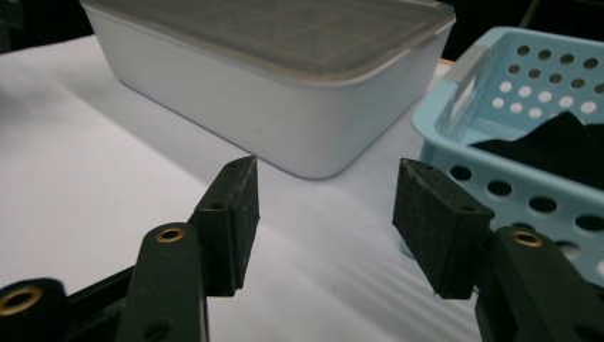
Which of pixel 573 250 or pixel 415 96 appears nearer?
pixel 573 250

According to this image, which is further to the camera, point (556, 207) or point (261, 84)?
point (261, 84)

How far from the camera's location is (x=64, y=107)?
29.2 centimetres

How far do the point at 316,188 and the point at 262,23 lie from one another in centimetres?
22.8

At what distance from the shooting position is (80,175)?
22.3cm

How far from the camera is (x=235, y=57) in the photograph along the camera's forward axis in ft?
0.628

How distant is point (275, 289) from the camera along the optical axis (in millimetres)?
161

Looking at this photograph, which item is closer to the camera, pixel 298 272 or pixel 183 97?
pixel 298 272

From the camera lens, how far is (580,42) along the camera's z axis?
23.2 centimetres

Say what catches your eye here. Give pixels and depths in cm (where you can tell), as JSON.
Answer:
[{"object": "black cloth", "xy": [561, 146], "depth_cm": 17.6}, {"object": "clear smoky lid", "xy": [285, 70]}, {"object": "light blue perforated basket", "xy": [497, 128], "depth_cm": 28.1}]

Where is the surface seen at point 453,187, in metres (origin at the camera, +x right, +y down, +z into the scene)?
(0.040, 0.004, 0.082)

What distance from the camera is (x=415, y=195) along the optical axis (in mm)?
89

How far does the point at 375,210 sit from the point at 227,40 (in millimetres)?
147

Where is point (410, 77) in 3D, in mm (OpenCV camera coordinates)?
(90, -77, 255)

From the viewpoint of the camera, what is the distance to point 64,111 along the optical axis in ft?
0.940

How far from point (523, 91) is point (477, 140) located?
5.8cm

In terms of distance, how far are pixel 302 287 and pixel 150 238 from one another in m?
0.111

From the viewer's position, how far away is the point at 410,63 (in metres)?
0.236
